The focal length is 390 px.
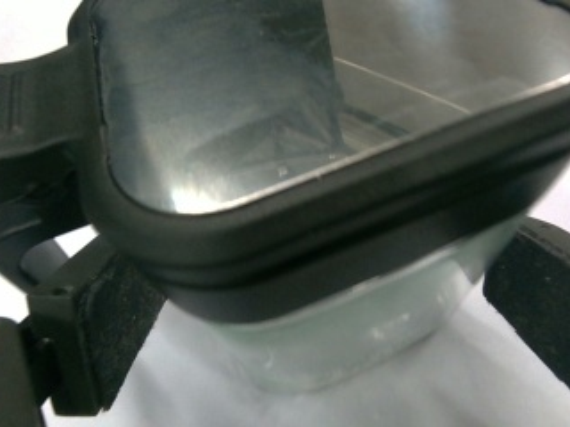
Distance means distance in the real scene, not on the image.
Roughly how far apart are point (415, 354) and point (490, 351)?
0.070ft

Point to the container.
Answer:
(346,221)

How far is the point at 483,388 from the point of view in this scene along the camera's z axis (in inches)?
4.12

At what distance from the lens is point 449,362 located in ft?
0.360

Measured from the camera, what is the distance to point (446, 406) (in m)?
0.103

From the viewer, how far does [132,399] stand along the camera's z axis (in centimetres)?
11.5

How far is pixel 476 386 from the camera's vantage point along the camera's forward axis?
10.5 centimetres

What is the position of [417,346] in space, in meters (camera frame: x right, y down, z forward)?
(0.039, 0.039, 0.113)

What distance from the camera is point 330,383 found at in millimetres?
109

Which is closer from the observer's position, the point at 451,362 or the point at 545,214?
the point at 451,362

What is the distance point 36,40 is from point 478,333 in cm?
28.3

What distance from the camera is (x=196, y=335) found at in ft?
0.406

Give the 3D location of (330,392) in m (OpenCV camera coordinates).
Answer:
(0.013, 0.051, 0.109)

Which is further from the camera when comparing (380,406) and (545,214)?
(545,214)

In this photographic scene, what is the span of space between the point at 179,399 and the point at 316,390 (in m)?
0.040

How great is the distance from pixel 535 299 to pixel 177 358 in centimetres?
9.8

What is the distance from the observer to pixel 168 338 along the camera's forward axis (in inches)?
4.88

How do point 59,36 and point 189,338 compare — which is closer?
point 189,338
